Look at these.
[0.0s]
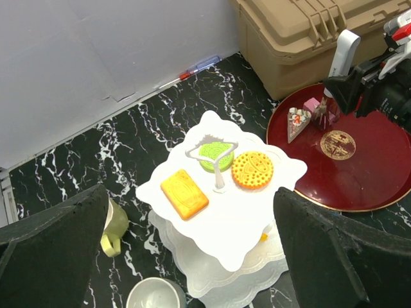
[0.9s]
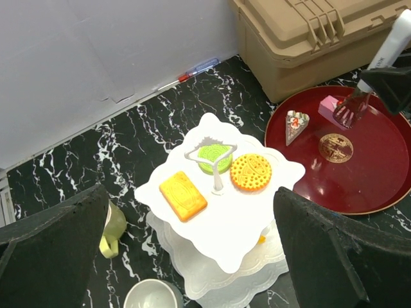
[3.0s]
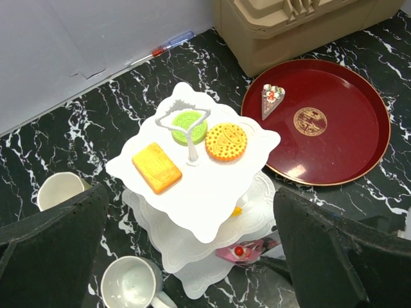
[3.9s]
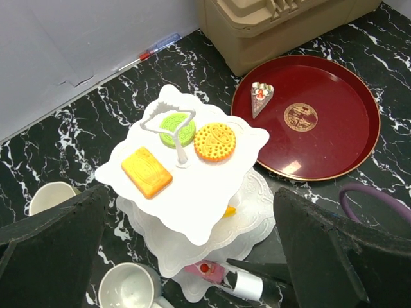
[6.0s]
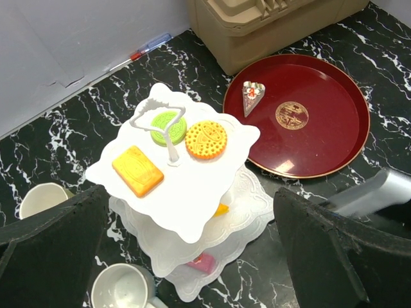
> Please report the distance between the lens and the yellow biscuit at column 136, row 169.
Approx. 30.4 cm
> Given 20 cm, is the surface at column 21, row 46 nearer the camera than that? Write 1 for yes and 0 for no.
0
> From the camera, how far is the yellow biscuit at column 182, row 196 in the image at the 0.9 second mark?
Approx. 32.2 cm
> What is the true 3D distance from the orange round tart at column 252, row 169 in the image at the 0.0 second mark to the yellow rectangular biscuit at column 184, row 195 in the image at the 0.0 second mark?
Approx. 8.4 cm
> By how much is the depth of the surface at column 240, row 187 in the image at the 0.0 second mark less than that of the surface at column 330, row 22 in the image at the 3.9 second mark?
32.7 cm
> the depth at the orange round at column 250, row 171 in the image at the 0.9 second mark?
Approx. 32.4 cm
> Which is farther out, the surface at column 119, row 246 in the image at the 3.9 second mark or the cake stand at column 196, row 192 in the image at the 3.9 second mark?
The surface at column 119, row 246 in the image at the 3.9 second mark
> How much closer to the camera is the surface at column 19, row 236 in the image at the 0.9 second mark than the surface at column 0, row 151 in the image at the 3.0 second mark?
55.0 cm
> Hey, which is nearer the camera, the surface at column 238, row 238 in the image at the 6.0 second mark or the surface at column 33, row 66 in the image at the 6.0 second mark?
The surface at column 238, row 238 in the image at the 6.0 second mark
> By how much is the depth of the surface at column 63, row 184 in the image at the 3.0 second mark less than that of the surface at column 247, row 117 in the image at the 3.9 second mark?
13.5 cm
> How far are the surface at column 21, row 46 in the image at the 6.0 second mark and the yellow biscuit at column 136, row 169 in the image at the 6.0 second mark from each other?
Approx. 44.7 cm
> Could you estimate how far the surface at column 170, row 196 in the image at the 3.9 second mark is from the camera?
Approx. 30.1 cm
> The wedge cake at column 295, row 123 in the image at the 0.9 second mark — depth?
Approx. 60.4 cm
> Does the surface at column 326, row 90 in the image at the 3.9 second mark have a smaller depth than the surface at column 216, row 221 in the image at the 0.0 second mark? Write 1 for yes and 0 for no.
0
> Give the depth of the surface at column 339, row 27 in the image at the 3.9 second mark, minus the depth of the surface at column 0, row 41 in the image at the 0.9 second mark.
22.0 cm
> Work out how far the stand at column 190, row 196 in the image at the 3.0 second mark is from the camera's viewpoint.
Approx. 30.1 cm
